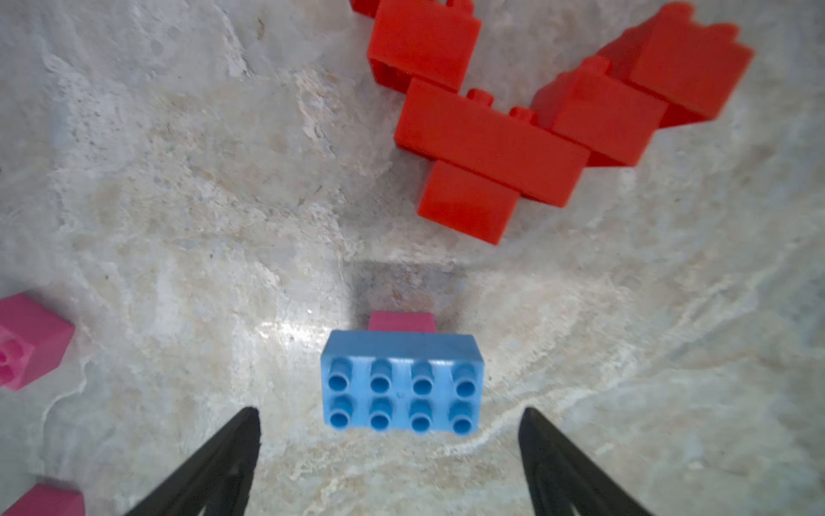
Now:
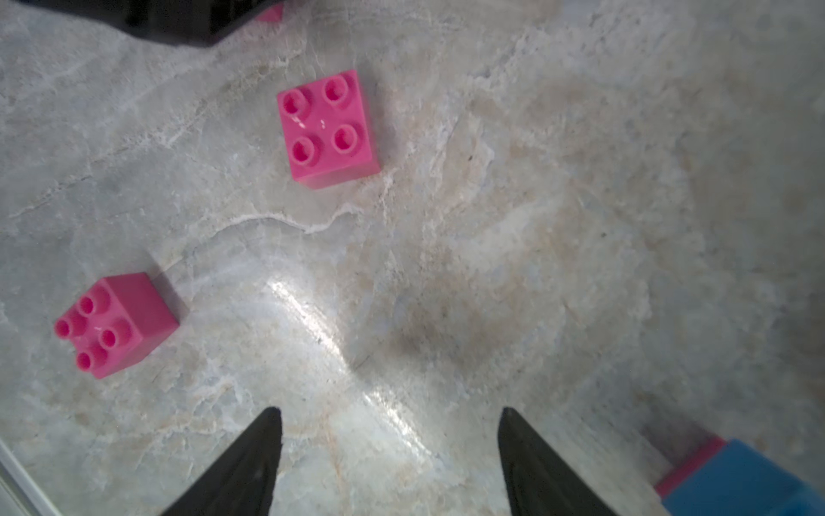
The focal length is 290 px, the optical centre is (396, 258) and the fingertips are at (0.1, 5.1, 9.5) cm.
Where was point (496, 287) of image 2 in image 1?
[194, 334]
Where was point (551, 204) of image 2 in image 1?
[170, 264]
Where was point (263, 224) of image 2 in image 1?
[57, 408]
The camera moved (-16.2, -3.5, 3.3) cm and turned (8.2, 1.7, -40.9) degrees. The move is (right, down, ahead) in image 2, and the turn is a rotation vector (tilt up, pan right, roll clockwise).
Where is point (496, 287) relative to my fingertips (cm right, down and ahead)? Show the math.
Match in image 1: (194, 334)
Lens distortion: small
Corrected for the turn = (194, 334) rotated by (-8.2, -1.7, 40.9) degrees = (164, 216)
Shift in x = 164 − 496 = -332 px
Pixels from centre = 164 − 396 = -232 px
Depth = (focal length × move right − pixels from centre × move ahead) / shift = (290 × (-16.2) − (-232) × 3.3) / (-332) = (-4698 − (-765.6)) / (-332) = -3932.4 / (-332) = 11.8 cm
Right of the camera = (x − centre x) × depth / focal length = (496 − 396) × 11.8 / 290 = 4.1 cm
Down from the camera = (y − centre y) × depth / focal length = (287 − 258) × 11.8 / 290 = 1.2 cm
From the fingertips = (right, down, depth) − fingertips = (4.1, 1.2, 11.8) − (0.1, 5.1, 9.5) = (4.0, -3.9, 2.3) cm
Between the fingers? no
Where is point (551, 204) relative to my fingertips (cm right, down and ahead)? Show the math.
Match in image 1: (170, 264)
Lens distortion: small
Corrected for the turn = (170, 264) rotated by (-8.2, -1.7, 40.9) degrees = (200, 150)
Shift in x = 200 − 551 = -351 px
Pixels from centre = 200 − 396 = -196 px
Depth = (focal length × move right − pixels from centre × move ahead) / shift = (290 × (-16.2) − (-196) × 3.3) / (-351) = (-4698 − (-646.8)) / (-351) = -4051.2 / (-351) = 11.5 cm
Right of the camera ≈ 6.2 cm
Down from the camera ≈ -2.0 cm
From the fingertips = (right, down, depth) − fingertips = (6.2, -2.0, 11.5) − (0.1, 5.1, 9.5) = (6.1, -7.1, 2.0) cm
Between the fingers? no
